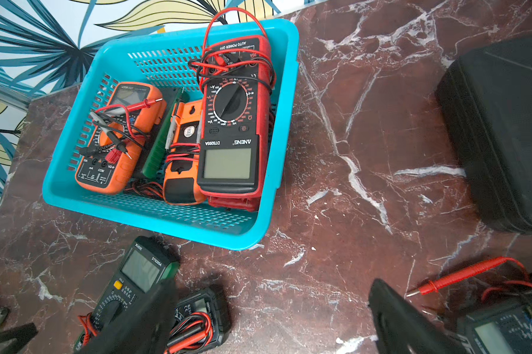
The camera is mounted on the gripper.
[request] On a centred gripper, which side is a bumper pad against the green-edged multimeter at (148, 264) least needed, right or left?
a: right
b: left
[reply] a
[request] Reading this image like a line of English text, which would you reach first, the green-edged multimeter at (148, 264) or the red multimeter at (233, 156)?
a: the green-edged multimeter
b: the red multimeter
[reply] a
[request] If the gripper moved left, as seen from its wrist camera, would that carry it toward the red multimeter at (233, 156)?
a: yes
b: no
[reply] a
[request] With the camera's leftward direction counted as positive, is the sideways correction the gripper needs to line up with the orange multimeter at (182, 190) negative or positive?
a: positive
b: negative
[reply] a
